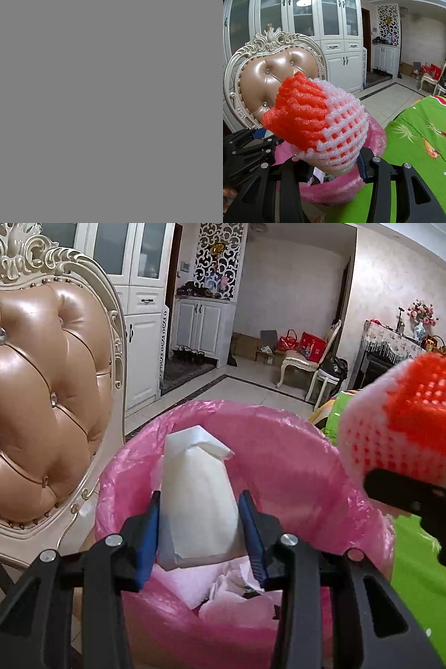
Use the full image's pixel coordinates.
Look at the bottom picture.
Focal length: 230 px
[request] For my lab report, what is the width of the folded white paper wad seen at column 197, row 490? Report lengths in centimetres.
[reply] 3.5
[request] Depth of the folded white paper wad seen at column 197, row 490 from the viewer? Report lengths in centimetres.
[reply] 10.4
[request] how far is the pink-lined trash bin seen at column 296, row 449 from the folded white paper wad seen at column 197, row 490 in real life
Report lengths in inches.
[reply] 7.1
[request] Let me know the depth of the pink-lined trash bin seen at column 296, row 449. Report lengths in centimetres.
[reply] 24.6
